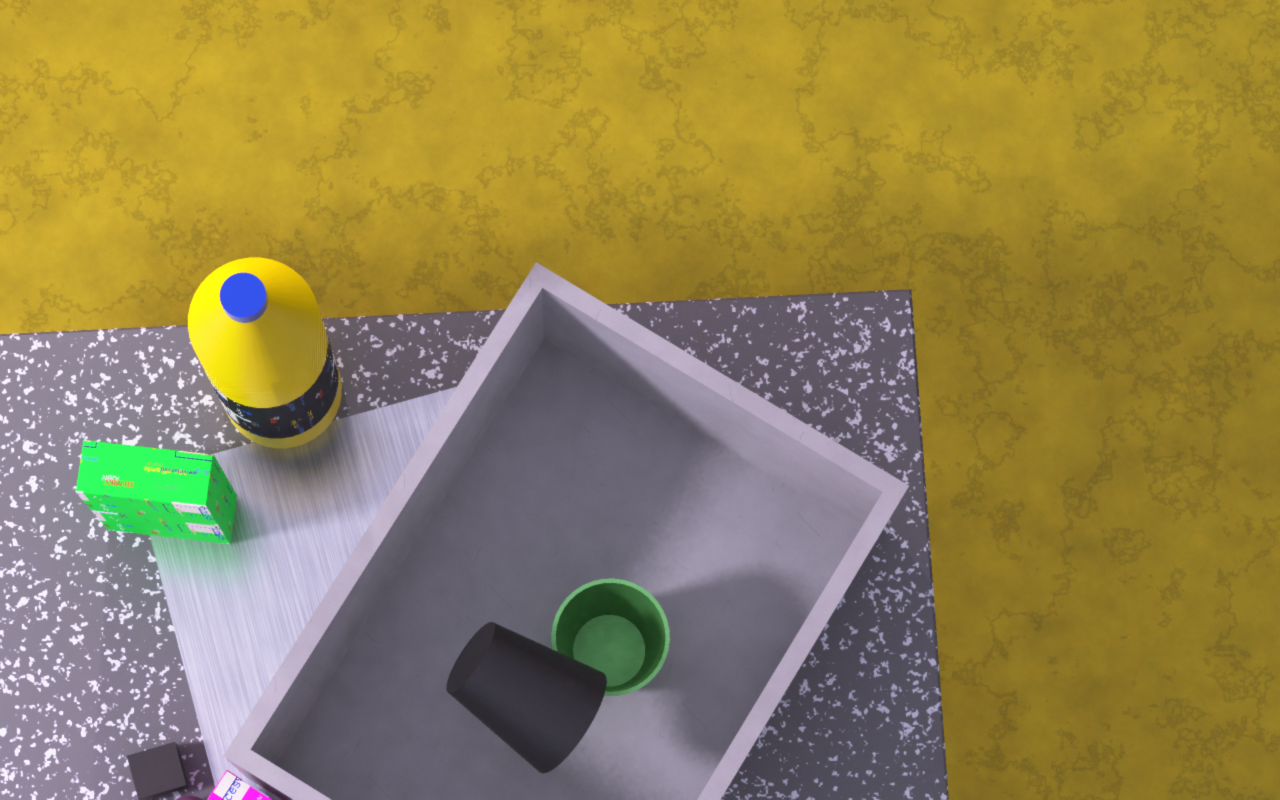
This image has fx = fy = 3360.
the box at (157, 491) distance to camera - 2.29 m
camera depth of the cup at (527, 694) - 2.28 m
lens-to-bottle at (266, 351) distance - 2.22 m
the bottle at (266, 351) to pixel (338, 745) dist - 0.35 m
the block at (158, 771) / the box at (157, 491) distance - 0.23 m
the block at (158, 771) z-depth - 2.40 m
